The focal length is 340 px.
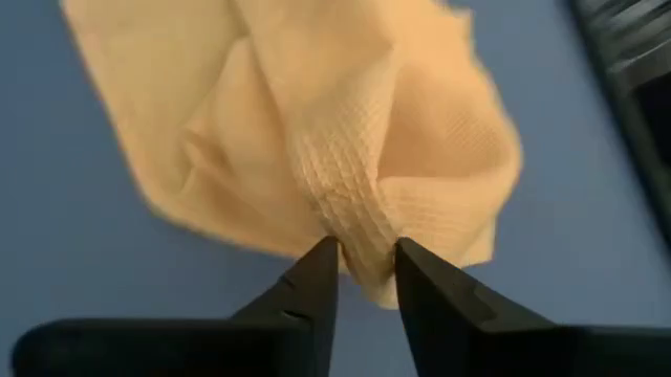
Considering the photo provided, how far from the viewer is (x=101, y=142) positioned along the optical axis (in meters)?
0.225

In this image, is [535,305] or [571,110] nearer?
[535,305]

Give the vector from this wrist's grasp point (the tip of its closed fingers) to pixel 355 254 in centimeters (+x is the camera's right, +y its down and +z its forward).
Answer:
(-0.4, 0.3, 0.7)

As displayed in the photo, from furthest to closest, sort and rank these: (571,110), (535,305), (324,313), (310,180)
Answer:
1. (571,110)
2. (535,305)
3. (310,180)
4. (324,313)

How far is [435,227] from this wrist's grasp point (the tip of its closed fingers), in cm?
3.6

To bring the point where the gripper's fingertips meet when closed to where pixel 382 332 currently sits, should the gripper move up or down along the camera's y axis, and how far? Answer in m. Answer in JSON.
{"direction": "down", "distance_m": 0.093}

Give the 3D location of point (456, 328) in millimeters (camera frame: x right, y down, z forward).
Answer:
(23, 27, 65)

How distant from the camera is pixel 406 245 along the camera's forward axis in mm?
97

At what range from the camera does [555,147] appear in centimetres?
40.3

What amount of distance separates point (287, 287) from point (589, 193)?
1.517 feet

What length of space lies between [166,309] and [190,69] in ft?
0.527

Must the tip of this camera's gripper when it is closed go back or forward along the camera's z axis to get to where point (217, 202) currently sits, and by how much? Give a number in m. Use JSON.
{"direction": "forward", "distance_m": 0.109}

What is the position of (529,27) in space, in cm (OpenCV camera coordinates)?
(26.0, -22.1, 45.1)

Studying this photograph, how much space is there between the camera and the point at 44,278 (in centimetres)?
19.6

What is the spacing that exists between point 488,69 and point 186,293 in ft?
1.272

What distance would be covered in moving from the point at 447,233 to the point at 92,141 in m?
0.230

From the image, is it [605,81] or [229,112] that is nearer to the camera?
[229,112]

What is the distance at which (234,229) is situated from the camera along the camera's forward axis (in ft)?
0.732

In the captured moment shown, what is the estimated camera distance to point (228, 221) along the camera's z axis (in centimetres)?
22.1

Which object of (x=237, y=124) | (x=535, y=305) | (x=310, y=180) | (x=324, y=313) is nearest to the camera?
(x=324, y=313)

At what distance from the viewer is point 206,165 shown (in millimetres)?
209

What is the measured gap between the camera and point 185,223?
0.225m

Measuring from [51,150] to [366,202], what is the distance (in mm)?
218

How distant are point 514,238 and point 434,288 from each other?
31.0 centimetres

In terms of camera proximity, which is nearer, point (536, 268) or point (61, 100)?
point (61, 100)

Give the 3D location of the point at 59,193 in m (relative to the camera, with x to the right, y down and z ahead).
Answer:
(-0.174, 0.001, 0.208)

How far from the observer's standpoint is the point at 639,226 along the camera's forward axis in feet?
1.393
